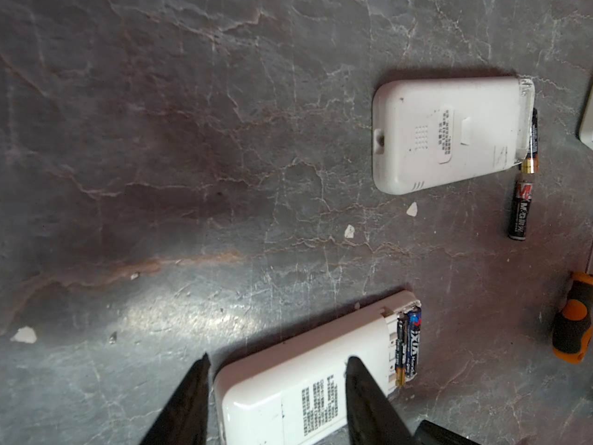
- sideways offset of the screwdriver from fingertips: right: 27.8 centimetres
